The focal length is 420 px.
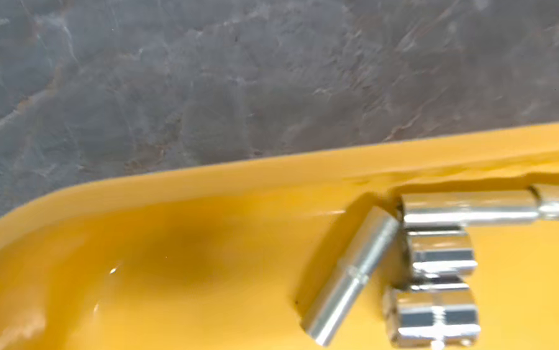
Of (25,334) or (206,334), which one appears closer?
(25,334)

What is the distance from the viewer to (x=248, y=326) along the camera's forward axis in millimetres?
146

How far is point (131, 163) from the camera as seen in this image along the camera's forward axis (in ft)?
0.49

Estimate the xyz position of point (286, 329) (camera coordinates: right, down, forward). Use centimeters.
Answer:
(0.3, 4.9, 14.7)

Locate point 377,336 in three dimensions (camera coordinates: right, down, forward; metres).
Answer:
(0.034, 0.052, 0.148)

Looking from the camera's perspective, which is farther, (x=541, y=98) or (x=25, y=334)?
(x=541, y=98)

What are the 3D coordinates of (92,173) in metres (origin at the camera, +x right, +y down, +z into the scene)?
(-0.065, -0.001, 0.149)

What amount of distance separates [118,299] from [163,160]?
4.6 cm

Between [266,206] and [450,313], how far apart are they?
0.07 m

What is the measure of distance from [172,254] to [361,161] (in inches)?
3.32

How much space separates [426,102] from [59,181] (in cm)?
13.4

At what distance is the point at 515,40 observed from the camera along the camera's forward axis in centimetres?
15.2

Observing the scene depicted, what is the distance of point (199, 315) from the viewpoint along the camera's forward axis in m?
0.15

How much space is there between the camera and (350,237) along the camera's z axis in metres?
0.15

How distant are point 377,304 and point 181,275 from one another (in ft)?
0.22

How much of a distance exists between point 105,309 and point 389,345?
9.7 cm

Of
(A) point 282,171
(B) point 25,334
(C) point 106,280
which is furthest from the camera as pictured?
(C) point 106,280

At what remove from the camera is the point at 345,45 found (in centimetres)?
15.1

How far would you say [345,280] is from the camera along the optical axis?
0.453ft

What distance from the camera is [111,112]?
0.489 feet

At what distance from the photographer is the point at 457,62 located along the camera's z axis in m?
0.15

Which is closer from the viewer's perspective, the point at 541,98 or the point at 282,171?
the point at 282,171

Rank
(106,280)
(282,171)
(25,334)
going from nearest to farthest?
1. (282,171)
2. (25,334)
3. (106,280)
